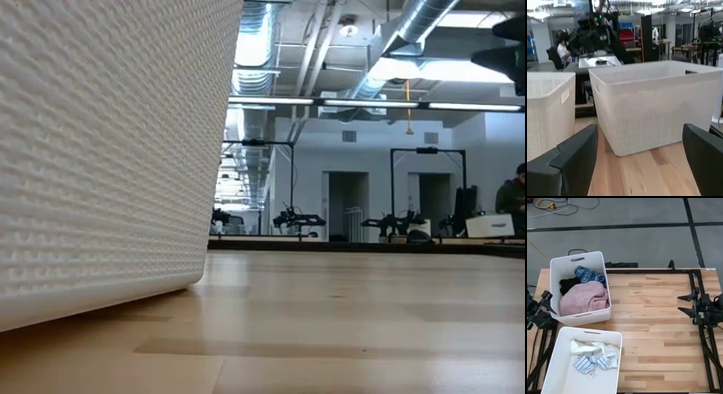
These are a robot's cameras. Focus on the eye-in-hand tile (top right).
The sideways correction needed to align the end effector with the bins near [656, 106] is 8.1 centimetres right.
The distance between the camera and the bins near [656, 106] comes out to 48.3 centimetres.
